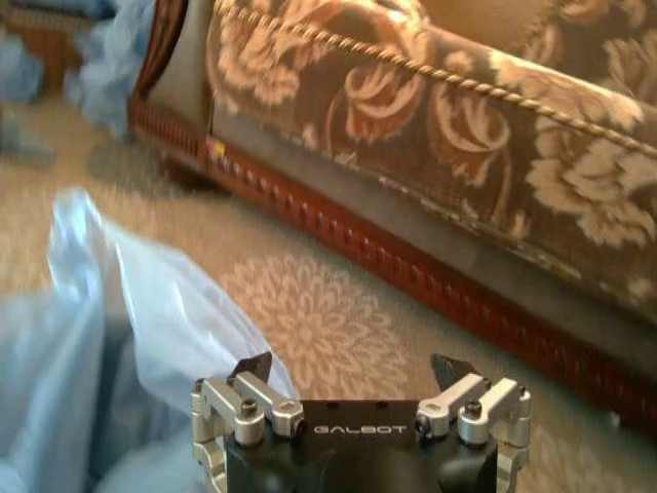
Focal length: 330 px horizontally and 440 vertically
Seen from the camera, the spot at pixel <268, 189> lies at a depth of 81.5 cm.
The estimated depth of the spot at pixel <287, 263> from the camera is 85.2 cm.
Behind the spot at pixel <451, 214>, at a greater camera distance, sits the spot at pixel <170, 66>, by 23.0 cm.
